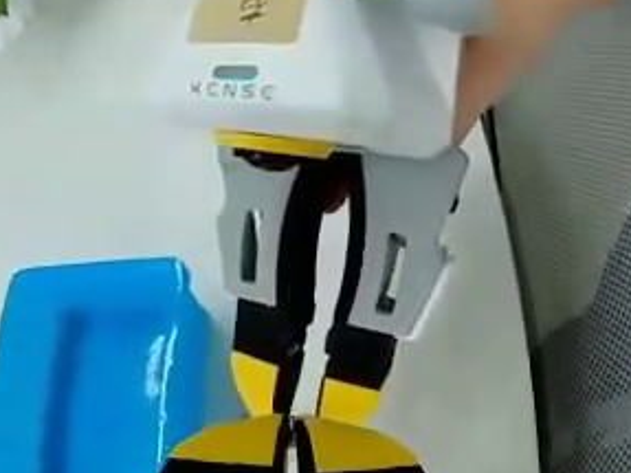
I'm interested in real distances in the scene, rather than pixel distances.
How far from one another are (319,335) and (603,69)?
0.24 metres

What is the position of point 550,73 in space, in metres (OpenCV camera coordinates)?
(0.169, -0.112, 0.285)

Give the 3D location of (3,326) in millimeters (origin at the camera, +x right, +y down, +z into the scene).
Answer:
(-180, 57, 222)

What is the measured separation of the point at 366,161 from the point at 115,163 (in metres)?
0.28

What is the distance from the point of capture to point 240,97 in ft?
0.27

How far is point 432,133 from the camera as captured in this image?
103 millimetres

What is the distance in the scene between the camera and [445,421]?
0.736 feet

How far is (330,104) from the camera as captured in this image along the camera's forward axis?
7.9 cm

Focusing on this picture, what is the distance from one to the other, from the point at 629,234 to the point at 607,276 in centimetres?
2.8

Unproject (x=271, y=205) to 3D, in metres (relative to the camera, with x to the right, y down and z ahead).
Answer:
(-0.015, -0.010, 0.157)

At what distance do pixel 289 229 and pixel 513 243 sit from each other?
199 mm

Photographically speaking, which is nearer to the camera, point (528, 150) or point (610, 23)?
point (610, 23)

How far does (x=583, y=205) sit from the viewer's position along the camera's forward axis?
257mm

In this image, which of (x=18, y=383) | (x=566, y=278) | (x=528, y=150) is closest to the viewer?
(x=18, y=383)

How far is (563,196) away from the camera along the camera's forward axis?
0.27 metres

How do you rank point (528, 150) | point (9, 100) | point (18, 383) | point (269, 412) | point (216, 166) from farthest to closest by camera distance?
point (9, 100) → point (216, 166) → point (528, 150) → point (18, 383) → point (269, 412)

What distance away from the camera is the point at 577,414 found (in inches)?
8.69

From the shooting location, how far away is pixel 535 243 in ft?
0.93

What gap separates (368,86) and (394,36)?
1.6 centimetres

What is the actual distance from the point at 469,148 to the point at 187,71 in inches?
10.50

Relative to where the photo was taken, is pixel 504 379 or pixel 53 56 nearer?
pixel 504 379

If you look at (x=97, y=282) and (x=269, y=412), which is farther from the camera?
(x=97, y=282)

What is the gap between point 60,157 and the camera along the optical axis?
0.37 m
